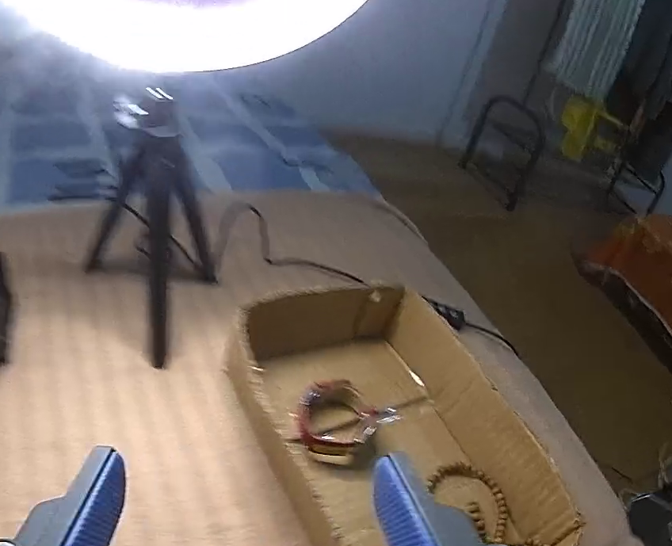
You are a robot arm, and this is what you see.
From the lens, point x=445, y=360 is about 39.3 cm away.
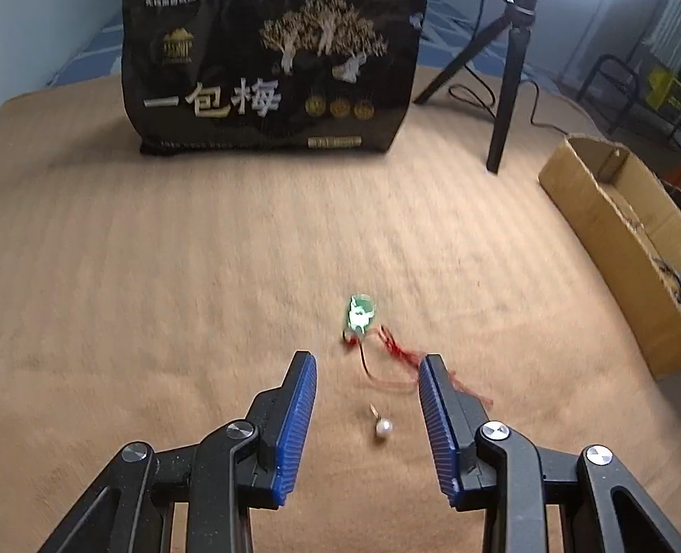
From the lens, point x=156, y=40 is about 19.4 cm away.
